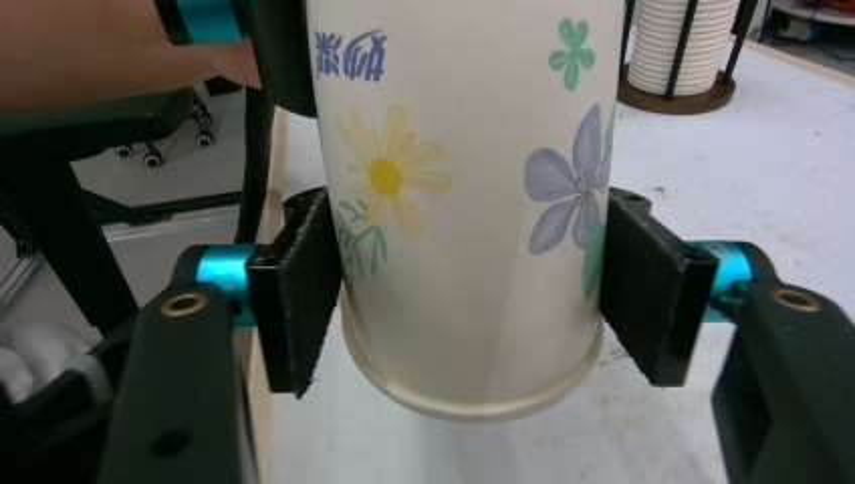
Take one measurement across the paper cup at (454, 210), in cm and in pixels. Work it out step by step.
Physical size ≈ 5.5 cm
Opposite edges: (333, 210), (603, 210)
Apparent size = 603 − 333 = 270 px
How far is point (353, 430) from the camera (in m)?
0.189
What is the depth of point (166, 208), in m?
1.663
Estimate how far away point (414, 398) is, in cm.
9.6
